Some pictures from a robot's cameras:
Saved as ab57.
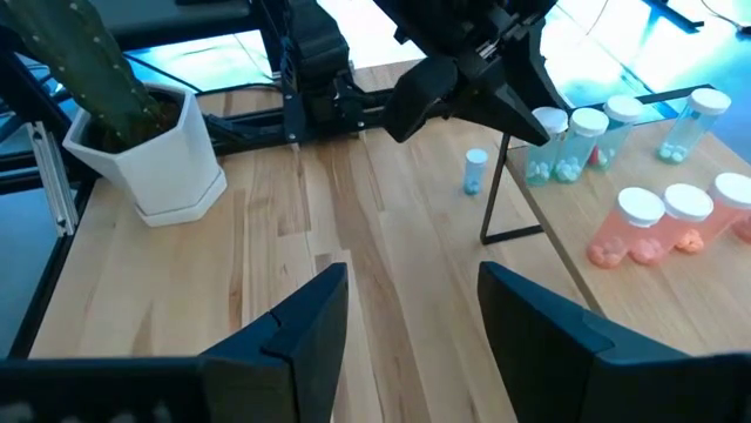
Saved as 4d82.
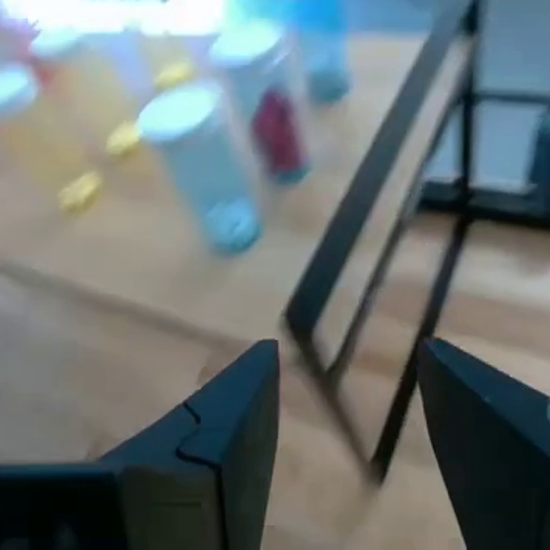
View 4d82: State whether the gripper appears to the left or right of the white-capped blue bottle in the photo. right
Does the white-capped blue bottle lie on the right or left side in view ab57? right
